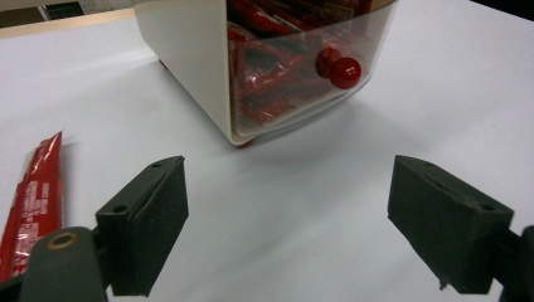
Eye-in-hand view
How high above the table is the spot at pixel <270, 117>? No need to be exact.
28 millimeters
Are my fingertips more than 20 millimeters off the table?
yes
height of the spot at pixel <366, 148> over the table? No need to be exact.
0 millimeters
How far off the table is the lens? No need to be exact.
136 millimeters
